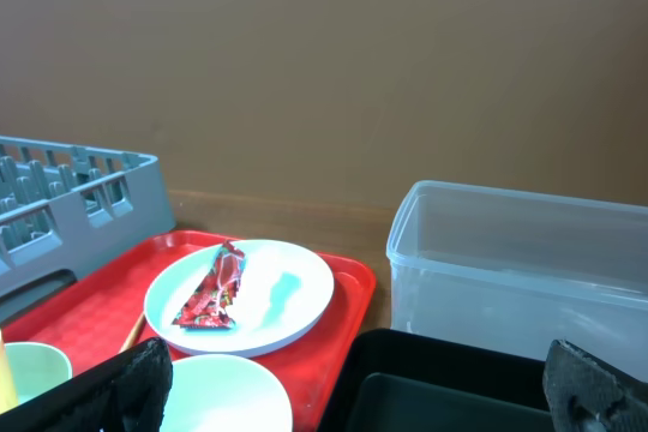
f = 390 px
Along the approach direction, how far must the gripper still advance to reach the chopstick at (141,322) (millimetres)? 219 millimetres
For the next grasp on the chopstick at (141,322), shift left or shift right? Left
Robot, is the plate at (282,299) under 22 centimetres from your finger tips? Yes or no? No
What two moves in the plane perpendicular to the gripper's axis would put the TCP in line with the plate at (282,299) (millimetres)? 79 millimetres left / 175 millimetres down
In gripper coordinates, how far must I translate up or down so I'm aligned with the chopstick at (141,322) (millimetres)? 174 millimetres down
